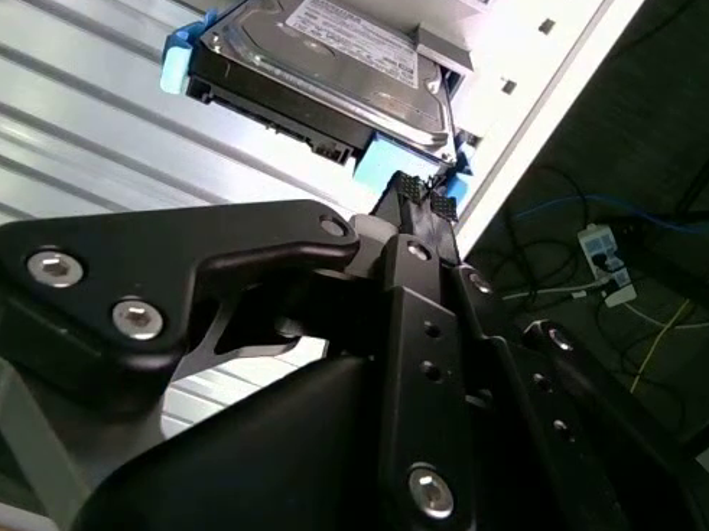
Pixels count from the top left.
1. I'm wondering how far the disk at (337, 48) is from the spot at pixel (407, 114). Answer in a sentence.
It's about 1.9 in.
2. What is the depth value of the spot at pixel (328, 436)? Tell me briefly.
Somewhere near 3.0 in.
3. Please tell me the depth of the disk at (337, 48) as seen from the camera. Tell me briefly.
Roughly 9.4 in.
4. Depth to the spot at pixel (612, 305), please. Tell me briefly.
55.0 in from the camera.
